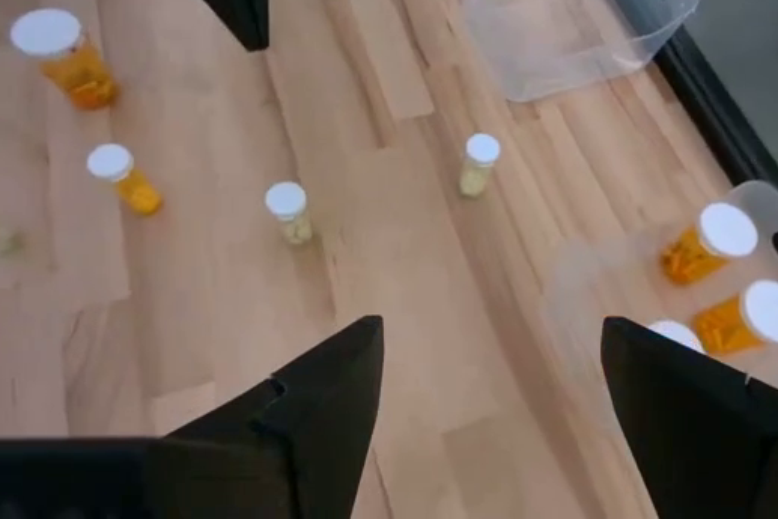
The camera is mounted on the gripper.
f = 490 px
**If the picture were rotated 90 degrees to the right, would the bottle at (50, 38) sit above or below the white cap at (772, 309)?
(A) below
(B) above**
B

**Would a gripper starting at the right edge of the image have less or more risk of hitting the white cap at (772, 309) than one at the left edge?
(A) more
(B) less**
A

